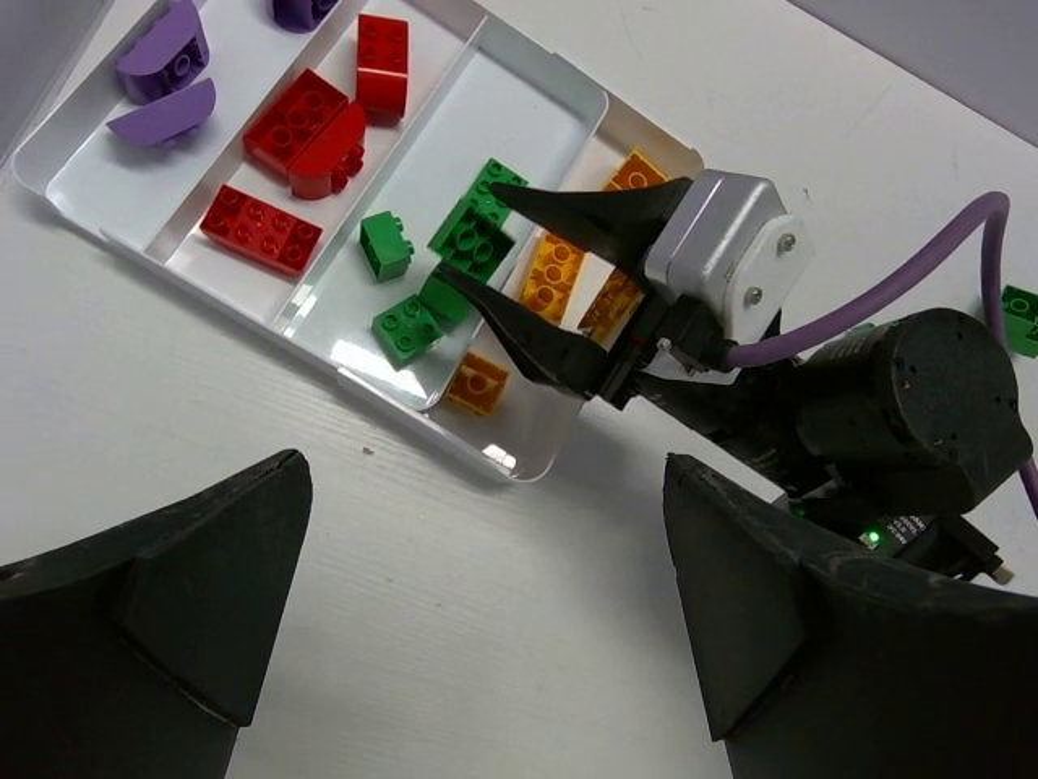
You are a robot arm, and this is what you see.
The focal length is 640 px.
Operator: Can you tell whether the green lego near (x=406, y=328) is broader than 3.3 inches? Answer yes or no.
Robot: no
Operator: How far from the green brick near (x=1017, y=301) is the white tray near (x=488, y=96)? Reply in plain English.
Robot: The distance separating the white tray near (x=488, y=96) and the green brick near (x=1017, y=301) is roughly 18 inches.
